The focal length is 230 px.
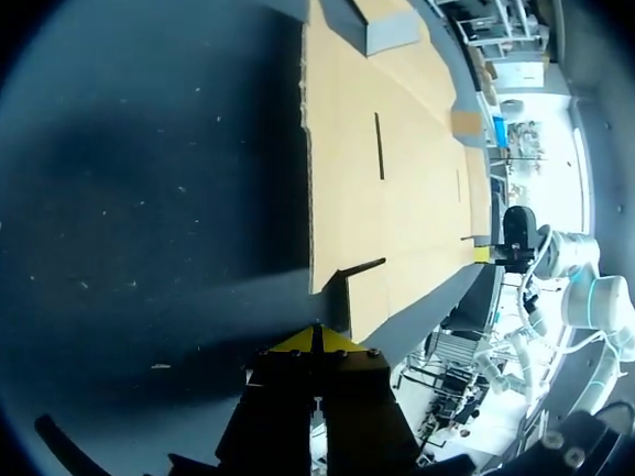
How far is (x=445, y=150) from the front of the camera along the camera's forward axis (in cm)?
21.8

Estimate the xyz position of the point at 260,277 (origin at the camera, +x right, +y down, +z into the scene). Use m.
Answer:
(-0.021, 0.015, 0.084)

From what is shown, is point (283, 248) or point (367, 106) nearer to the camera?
point (283, 248)

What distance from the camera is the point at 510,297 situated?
9.484 ft

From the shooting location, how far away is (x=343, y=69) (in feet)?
0.344

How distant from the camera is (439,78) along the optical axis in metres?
0.224

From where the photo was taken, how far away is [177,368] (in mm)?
61

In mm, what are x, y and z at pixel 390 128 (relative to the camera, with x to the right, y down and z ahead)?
(48, -74, 138)

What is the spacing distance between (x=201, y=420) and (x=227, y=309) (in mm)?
53

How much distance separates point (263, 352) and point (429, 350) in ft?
5.942

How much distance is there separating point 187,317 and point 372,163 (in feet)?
0.387

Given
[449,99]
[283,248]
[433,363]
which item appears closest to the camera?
[283,248]

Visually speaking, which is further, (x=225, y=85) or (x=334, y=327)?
(x=334, y=327)

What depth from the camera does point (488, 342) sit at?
140.7cm

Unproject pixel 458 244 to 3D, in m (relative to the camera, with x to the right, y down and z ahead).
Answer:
(0.170, 0.006, 0.243)

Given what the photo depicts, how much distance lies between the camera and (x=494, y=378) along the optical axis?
1.038 meters

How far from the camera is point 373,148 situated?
125 millimetres

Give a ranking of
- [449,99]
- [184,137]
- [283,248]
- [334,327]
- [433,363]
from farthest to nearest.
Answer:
[433,363], [449,99], [334,327], [283,248], [184,137]

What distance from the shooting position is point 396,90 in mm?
145

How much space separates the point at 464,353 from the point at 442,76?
1.896 m

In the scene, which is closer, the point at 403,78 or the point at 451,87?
the point at 403,78

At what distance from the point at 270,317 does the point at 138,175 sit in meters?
0.071

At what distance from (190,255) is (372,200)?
0.097m
